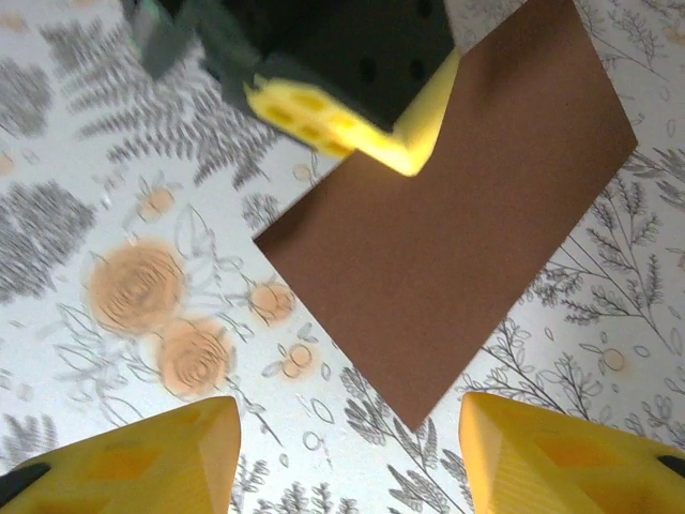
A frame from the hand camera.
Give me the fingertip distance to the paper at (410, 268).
roughly 6.8 centimeters
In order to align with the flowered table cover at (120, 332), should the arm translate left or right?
left
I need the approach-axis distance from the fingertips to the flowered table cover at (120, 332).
roughly 7.1 centimeters
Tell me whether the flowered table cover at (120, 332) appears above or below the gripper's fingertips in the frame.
above
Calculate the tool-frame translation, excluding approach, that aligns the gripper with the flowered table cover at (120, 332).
left 9.2 centimeters and down 2.8 centimeters
